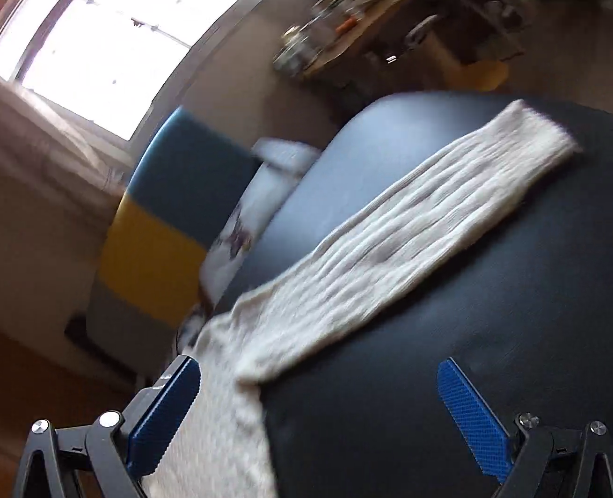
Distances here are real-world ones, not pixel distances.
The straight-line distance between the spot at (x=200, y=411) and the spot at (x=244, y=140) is 114 centimeters.
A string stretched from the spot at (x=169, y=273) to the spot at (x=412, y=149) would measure 101 centimeters.
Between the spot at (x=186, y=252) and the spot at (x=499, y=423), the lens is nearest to the spot at (x=499, y=423).
